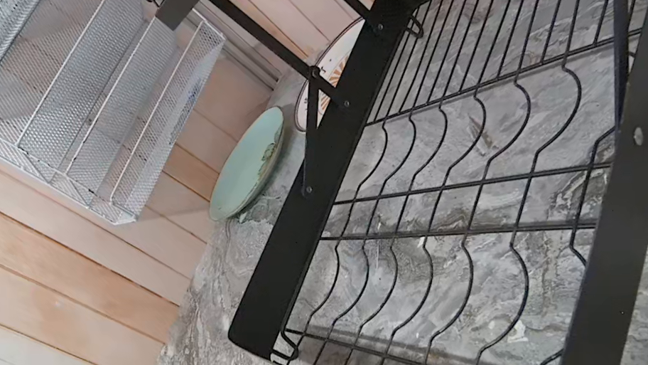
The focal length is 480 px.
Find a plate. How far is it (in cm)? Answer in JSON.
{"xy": [266, 135], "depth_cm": 78.4}
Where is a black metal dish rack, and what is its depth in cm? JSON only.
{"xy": [440, 292], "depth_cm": 34.9}
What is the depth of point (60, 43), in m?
0.73
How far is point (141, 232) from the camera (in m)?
0.82
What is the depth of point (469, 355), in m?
0.31
